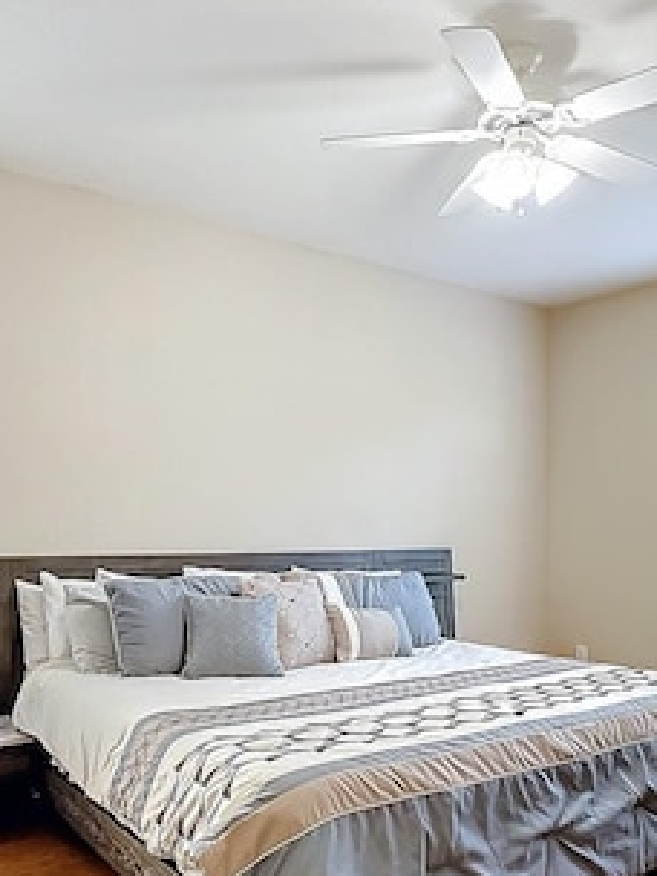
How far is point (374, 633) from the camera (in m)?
3.816
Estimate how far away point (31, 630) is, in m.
3.578
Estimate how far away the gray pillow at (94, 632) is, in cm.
337.5
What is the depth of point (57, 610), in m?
3.521
